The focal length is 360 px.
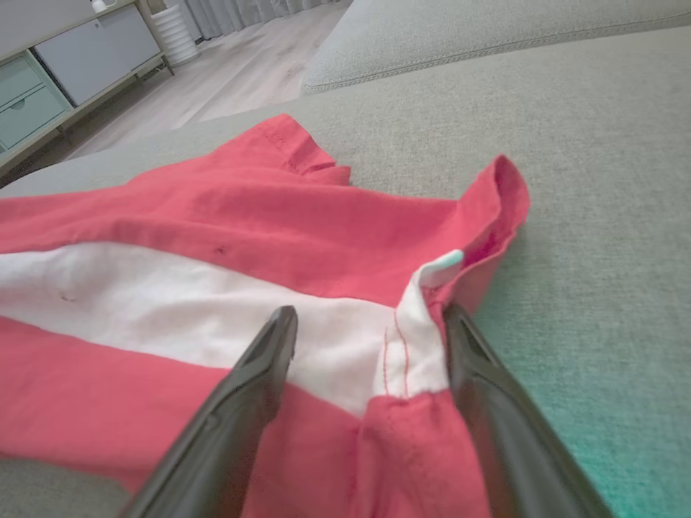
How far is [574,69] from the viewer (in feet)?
0.744

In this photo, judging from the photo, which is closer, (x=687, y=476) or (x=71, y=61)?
(x=687, y=476)

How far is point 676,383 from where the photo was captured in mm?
88

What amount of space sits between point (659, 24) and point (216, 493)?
23.14 inches

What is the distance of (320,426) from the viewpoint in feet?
0.304

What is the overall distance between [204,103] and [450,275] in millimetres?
2183

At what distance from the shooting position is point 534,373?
0.329 ft

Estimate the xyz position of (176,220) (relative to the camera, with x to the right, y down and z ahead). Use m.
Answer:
(-0.061, -0.014, 0.132)

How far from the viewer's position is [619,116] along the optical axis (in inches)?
6.78

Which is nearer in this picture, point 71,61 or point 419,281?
point 419,281

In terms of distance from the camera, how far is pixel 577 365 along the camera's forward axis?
3.87 inches

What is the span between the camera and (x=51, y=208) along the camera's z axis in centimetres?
16.6

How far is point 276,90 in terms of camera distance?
5.781ft

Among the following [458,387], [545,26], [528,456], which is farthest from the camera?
[545,26]

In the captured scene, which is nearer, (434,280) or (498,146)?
(434,280)

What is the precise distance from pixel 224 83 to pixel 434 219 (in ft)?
7.711

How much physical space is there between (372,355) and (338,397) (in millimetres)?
15

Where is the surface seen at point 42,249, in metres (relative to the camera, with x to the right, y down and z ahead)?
(-0.115, -0.004, 0.137)

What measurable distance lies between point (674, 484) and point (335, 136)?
0.749ft

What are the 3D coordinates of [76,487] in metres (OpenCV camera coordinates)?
(-0.098, 0.083, 0.124)

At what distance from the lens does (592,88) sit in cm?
20.0

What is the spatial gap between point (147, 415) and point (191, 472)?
0.156ft

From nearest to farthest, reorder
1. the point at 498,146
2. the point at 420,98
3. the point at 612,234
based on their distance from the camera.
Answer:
the point at 612,234
the point at 498,146
the point at 420,98
